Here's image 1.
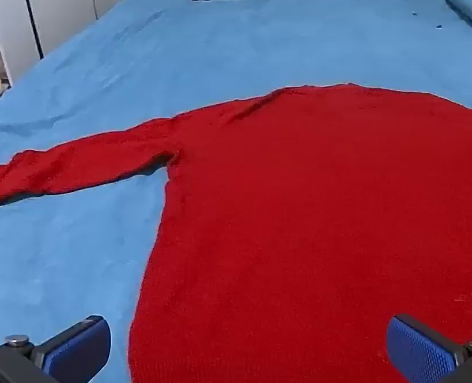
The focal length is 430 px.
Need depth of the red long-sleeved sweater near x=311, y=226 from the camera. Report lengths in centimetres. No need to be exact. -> Approx. 41 cm
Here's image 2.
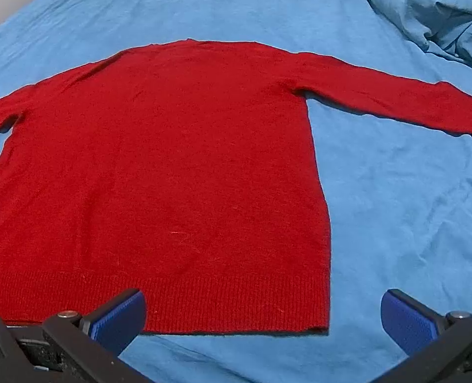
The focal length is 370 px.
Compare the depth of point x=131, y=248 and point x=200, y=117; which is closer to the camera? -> Point x=131, y=248
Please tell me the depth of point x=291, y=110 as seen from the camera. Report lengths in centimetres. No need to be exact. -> Approx. 51 cm
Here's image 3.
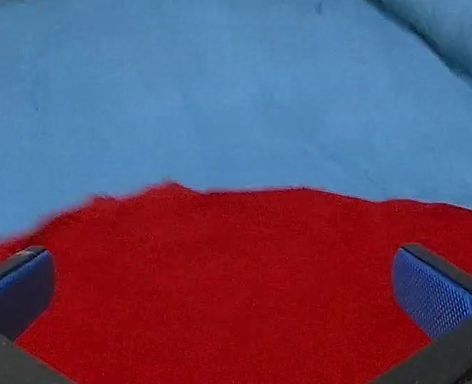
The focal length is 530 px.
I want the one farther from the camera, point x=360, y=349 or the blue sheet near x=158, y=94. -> The blue sheet near x=158, y=94
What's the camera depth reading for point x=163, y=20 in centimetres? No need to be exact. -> Approx. 87 cm
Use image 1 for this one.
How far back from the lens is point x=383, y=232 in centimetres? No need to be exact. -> Approx. 39 cm
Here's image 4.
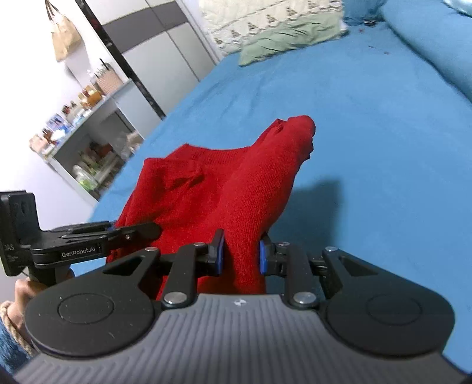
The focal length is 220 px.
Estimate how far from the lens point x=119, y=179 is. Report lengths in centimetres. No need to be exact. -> Approx. 73 cm
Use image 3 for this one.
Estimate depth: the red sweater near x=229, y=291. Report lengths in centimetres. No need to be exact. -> Approx. 40 cm
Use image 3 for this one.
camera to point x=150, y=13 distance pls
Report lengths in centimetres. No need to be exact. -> Approx. 91 cm
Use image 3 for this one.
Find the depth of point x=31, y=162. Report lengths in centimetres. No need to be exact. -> Approx. 55 cm
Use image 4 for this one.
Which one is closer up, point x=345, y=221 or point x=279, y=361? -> Point x=279, y=361
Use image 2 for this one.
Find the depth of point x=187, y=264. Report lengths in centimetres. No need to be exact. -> Approx. 34 cm
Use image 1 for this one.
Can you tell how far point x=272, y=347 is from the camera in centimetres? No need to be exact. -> Approx. 31 cm
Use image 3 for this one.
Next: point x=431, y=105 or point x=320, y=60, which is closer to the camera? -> Point x=431, y=105
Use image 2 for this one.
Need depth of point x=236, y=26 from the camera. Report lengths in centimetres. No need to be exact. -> Approx. 77 cm
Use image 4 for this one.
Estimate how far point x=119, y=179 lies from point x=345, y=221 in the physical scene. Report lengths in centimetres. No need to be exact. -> Approx. 76 cm
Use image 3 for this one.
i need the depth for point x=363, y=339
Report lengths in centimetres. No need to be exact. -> Approx. 36 cm
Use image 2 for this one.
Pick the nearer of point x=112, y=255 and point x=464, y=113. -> Point x=112, y=255
